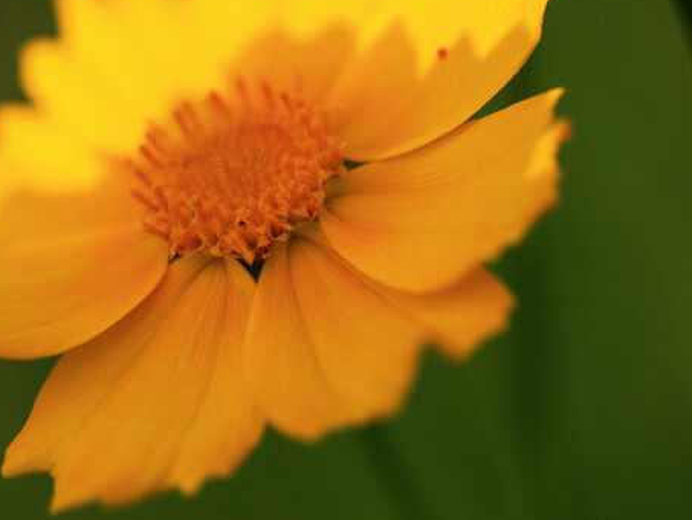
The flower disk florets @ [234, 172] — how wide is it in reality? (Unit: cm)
1.3 cm

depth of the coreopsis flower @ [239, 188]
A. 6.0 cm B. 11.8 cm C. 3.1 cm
B. 11.8 cm

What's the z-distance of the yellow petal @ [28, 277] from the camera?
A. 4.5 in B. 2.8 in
A. 4.5 in

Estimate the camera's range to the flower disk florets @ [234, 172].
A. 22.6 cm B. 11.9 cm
B. 11.9 cm

